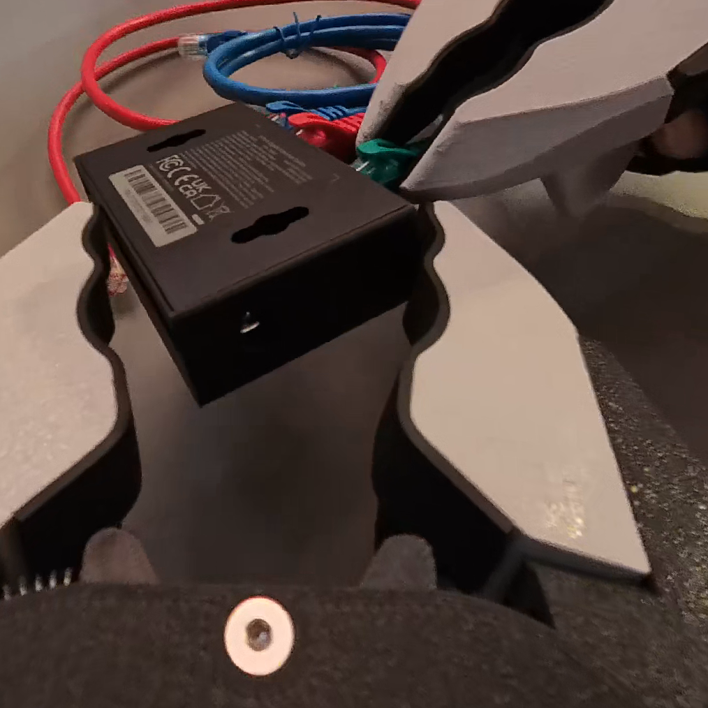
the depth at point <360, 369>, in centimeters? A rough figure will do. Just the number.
20

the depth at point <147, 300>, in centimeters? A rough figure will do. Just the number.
11

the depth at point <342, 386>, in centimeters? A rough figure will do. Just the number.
19

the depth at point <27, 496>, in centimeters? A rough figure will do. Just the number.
6

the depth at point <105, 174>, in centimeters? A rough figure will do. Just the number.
13

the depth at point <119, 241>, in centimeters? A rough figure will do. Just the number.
11

